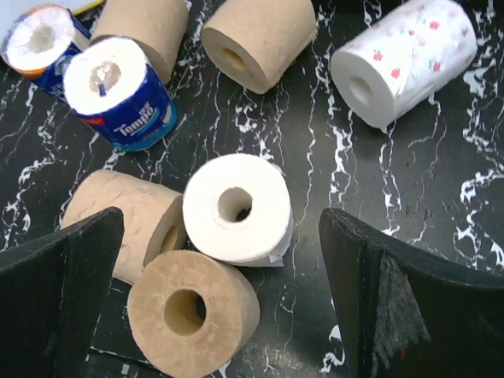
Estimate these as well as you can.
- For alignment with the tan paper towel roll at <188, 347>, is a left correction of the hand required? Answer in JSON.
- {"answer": true}
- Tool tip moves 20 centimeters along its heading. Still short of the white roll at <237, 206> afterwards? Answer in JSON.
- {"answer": false}
